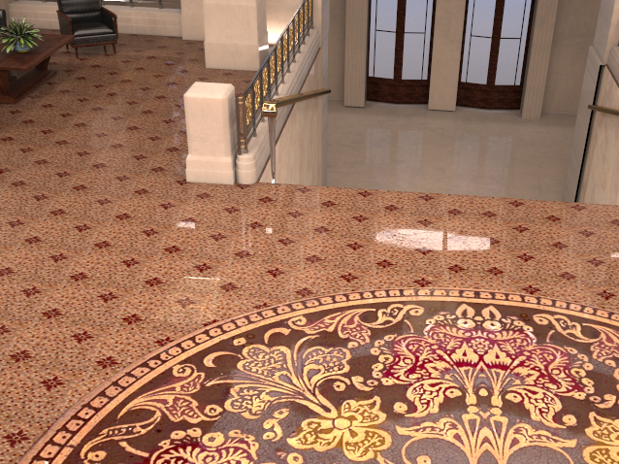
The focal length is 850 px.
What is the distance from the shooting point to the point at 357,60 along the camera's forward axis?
19.5 meters

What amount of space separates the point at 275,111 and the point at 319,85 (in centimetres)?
510

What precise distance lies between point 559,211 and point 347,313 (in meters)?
2.67

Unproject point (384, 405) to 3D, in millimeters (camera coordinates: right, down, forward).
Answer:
(458, 1053, 5143)

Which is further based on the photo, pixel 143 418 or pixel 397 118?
pixel 397 118

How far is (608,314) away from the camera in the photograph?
6.13m

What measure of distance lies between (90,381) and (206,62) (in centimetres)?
697

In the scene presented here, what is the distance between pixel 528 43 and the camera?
19375 millimetres

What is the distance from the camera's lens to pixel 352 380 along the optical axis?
539 cm

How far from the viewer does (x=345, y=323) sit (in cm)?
600

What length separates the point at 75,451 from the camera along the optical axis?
188 inches

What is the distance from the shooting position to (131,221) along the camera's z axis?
7.47 m

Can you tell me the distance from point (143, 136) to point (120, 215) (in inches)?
77.4

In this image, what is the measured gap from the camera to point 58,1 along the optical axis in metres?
12.0

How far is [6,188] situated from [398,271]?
147 inches

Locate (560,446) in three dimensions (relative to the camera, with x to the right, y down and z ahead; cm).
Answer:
(146, 123, 478)

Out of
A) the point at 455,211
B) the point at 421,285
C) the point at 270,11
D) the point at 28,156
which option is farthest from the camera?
the point at 270,11

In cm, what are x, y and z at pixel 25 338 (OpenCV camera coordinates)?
(-189, 72, 582)

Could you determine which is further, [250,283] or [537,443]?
[250,283]

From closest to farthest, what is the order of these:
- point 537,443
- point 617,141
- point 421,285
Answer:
point 537,443, point 421,285, point 617,141

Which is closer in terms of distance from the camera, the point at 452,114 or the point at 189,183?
the point at 189,183

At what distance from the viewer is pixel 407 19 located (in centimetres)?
1944

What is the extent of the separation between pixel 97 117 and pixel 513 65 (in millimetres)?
12146
